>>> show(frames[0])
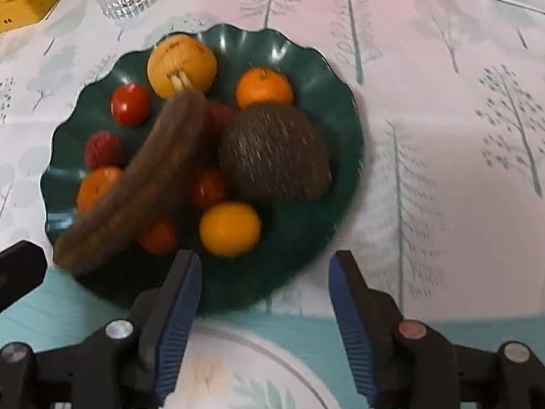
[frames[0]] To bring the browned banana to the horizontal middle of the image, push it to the right.
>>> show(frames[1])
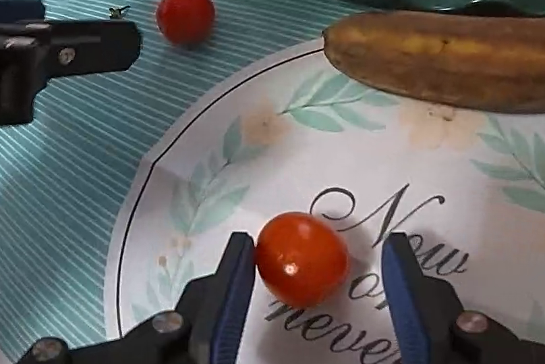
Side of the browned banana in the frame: right.
